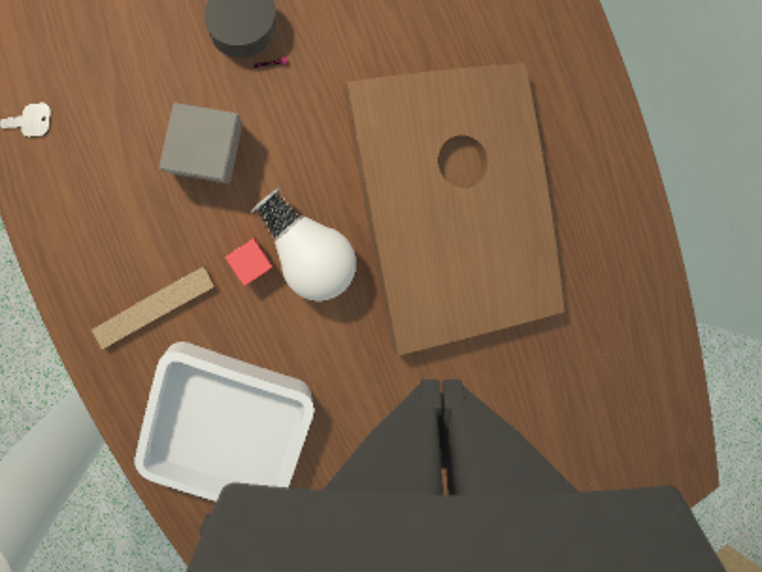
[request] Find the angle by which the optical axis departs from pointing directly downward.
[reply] 13°
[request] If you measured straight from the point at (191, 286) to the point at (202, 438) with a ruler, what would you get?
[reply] 11.7 centimeters
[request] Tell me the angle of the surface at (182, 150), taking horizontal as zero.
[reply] 0°
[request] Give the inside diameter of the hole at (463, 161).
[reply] 3.8 centimeters
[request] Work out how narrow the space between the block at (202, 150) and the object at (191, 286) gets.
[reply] 5.9 centimeters
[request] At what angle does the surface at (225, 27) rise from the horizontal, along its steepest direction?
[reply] 1°
